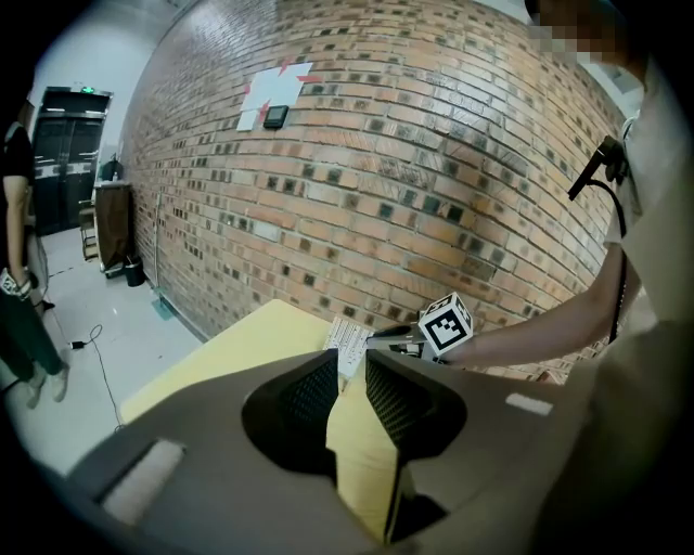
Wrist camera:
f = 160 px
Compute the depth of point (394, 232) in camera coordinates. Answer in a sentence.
The distance between the lens and point (394, 232) is 469 mm.
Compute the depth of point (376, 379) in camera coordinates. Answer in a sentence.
The distance between the lens and point (376, 379) is 91 mm.
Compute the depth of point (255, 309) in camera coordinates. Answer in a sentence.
The distance between the lens and point (255, 309) is 702 mm.
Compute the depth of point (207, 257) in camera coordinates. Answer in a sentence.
The distance between the lens and point (207, 257) is 698 mm.
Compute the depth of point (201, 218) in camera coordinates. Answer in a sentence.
The distance between the lens and point (201, 218) is 641 mm.
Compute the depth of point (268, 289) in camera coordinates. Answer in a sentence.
The distance between the lens and point (268, 289) is 646 mm.
